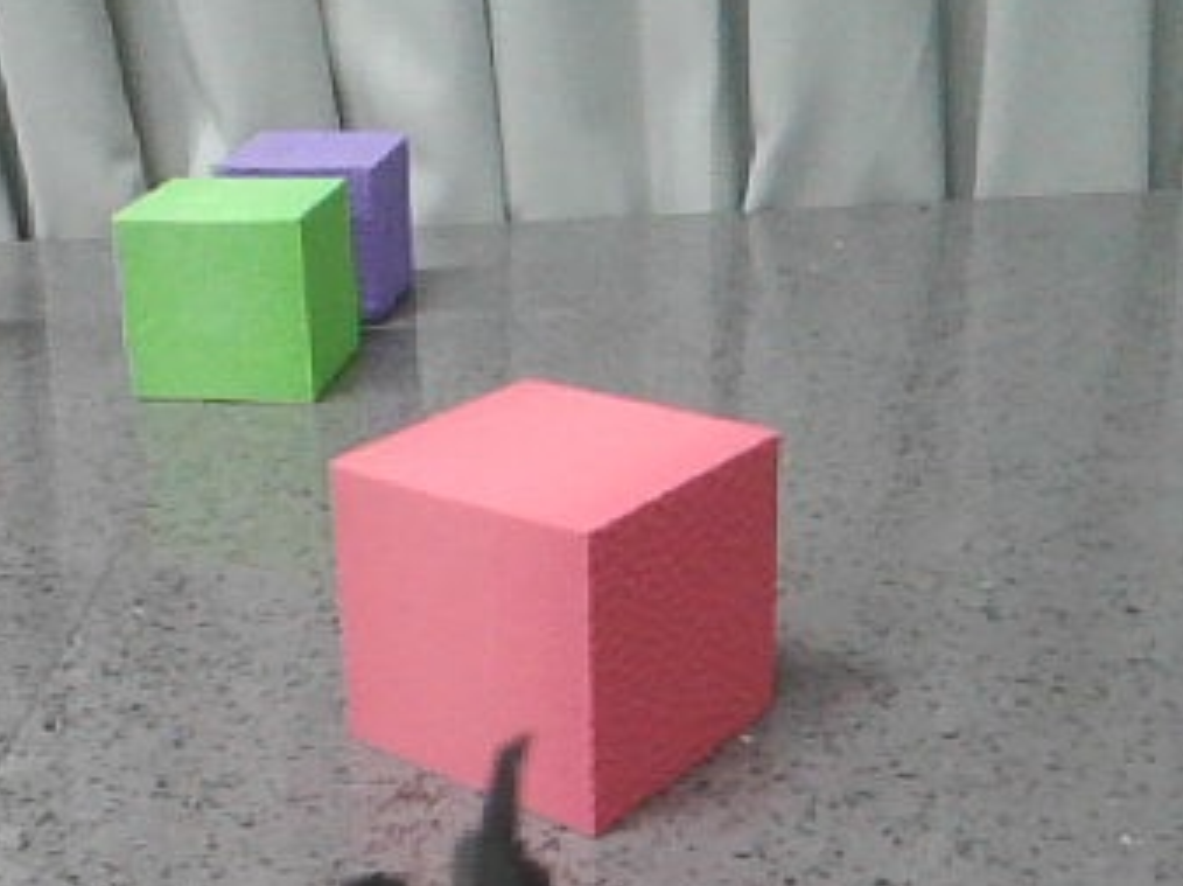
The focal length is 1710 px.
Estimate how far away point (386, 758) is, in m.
0.335
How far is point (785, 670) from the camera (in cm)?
35.5
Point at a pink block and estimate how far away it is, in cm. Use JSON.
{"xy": [554, 555], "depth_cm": 28.7}
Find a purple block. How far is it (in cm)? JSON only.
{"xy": [369, 159], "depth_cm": 60.4}
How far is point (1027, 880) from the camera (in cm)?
28.3
